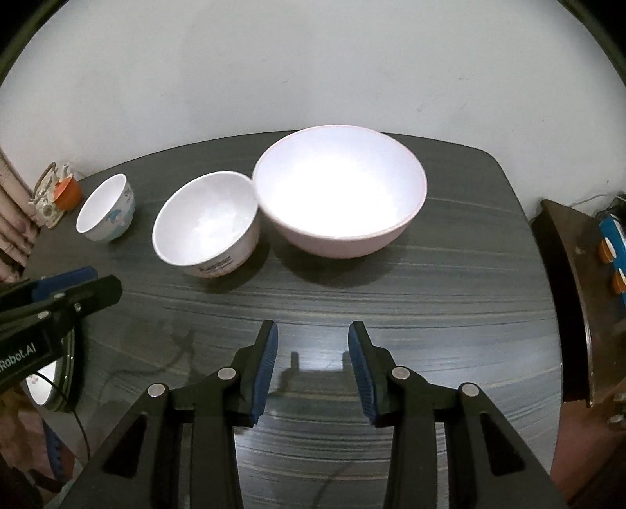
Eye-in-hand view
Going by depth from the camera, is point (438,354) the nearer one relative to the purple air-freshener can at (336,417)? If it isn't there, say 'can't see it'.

can't see it

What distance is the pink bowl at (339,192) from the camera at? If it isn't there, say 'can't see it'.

Depth: 25.8 centimetres.

